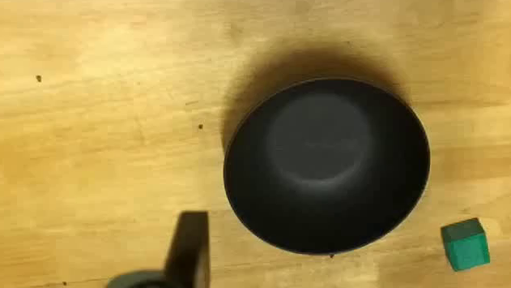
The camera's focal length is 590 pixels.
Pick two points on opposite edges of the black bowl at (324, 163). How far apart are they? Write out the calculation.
Actual span ≈ 17.2 cm
Edge pixels: (227, 199), (426, 133)
Span in pixels = √((426 − 227)² + (199 − 133)²) = 210 px
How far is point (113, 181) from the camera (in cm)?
57.2
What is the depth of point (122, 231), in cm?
60.3
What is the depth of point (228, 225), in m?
0.598
